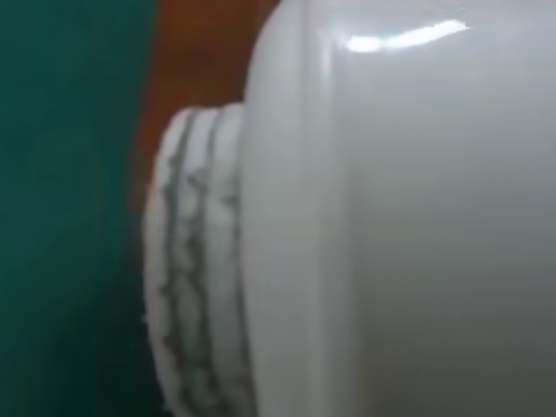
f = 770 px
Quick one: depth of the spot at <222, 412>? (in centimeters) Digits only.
6.0
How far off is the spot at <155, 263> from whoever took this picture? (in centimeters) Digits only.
5.9
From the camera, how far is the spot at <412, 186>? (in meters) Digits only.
0.053
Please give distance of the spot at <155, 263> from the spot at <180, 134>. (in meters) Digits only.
0.011
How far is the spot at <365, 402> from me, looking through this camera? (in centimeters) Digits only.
5.2
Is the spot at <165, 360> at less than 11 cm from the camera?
Yes
